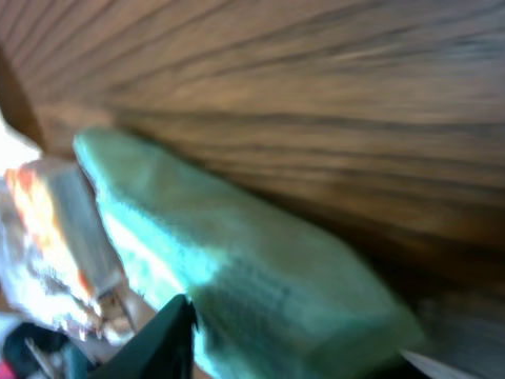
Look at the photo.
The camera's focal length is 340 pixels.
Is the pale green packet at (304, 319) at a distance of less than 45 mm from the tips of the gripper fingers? Yes.
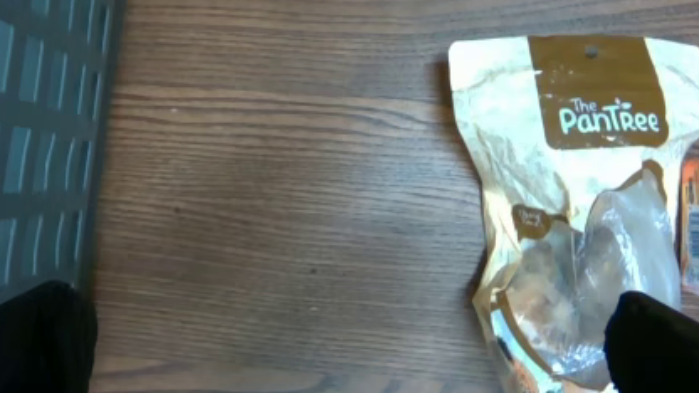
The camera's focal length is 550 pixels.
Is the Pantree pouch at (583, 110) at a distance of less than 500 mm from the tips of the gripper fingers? Yes.
